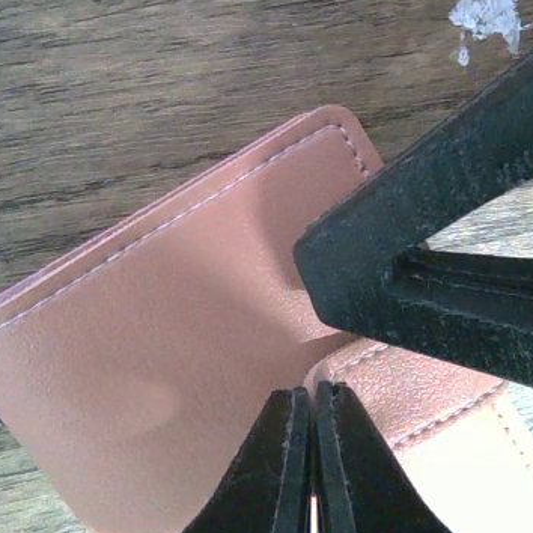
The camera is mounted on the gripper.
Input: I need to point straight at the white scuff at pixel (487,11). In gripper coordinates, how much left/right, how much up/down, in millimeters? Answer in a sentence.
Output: To center the white scuff at pixel (487,11) on the tool axis, the gripper moves 34 millimeters to the right and 58 millimeters up.
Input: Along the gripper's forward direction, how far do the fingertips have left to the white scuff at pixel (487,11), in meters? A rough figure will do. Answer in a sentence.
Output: Measured along the approach axis, the fingertips are short of the white scuff at pixel (487,11) by 0.05 meters.
